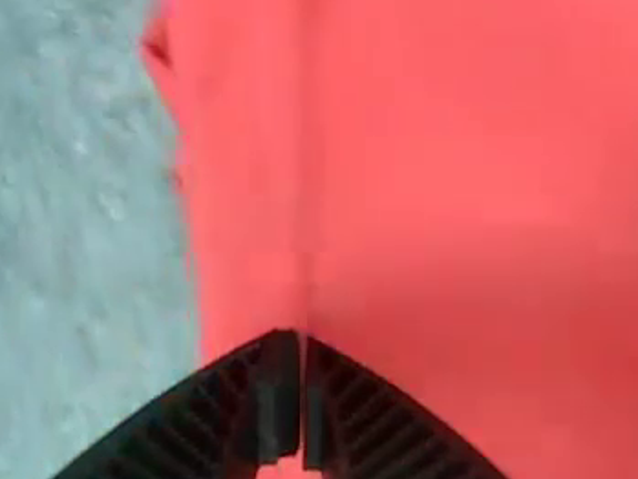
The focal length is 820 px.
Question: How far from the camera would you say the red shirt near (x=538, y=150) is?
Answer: That's 5.0 in.

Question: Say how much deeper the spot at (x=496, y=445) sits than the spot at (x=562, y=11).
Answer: Close to 1.1 in.

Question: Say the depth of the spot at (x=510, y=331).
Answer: Approximately 5.4 in.

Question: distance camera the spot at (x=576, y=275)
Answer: 5.3 in from the camera.

